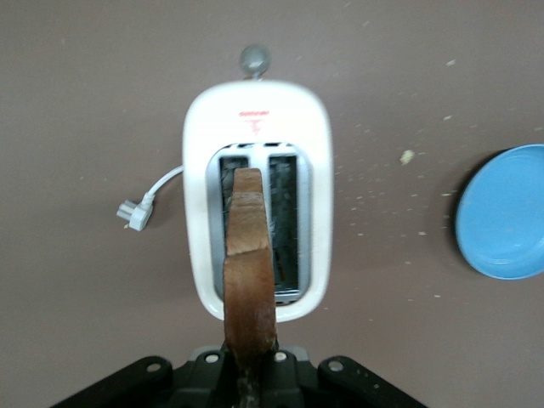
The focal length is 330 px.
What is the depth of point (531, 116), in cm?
45.2
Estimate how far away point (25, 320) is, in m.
0.453
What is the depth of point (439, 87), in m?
0.431
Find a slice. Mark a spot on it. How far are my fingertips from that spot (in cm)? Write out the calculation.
Where the fingertips would meet: pixel (254, 332), depth ≈ 16.4 cm
Slice: pixel (249, 273), depth ≈ 12.5 cm
Forward = object depth - fingertip depth = 12.5 - 16.4 = -3.9 cm
Right of the fingertips ≈ 0.1 cm
Down from the fingertips ≈ -3.7 cm
Distance = sqrt(forward^2 + right^2 + down^2) = sqrt((-3.9)^2 + 0.1^2 + (-3.7)^2) = 5.4 cm
